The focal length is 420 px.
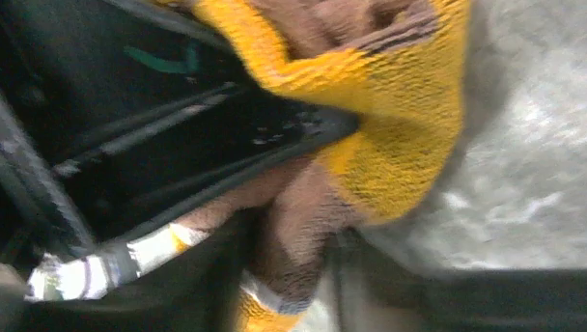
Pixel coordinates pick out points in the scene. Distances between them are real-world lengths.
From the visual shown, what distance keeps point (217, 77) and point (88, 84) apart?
0.03m

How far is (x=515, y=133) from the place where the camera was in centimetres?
10.3

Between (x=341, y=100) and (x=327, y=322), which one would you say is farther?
(x=327, y=322)

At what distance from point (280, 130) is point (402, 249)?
0.06m

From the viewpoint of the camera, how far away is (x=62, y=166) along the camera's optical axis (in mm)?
95

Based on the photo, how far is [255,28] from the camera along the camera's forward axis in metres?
0.09

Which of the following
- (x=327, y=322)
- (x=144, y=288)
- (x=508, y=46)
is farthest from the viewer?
(x=327, y=322)

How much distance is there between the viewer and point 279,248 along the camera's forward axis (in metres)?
0.12

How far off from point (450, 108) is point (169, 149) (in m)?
0.07

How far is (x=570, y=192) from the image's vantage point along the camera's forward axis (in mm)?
95

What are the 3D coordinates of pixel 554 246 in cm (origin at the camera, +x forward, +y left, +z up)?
(10.0, -6.4, -2.0)

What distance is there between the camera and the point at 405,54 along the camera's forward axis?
0.09 meters

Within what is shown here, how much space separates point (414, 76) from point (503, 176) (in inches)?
1.55

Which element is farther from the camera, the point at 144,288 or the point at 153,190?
the point at 153,190

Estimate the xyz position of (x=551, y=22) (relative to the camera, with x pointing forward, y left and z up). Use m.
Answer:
(0.092, -0.058, 0.032)

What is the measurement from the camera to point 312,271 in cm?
12.1

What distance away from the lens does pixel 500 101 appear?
0.10 m

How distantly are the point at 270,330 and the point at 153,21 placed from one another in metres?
0.10

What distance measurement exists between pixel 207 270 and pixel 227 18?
0.175 feet

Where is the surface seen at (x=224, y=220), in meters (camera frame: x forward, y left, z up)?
(0.125, 0.020, -0.016)

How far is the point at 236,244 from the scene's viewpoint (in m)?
0.11

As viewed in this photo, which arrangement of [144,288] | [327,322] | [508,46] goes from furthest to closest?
[327,322], [508,46], [144,288]

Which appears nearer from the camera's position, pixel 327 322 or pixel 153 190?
pixel 153 190
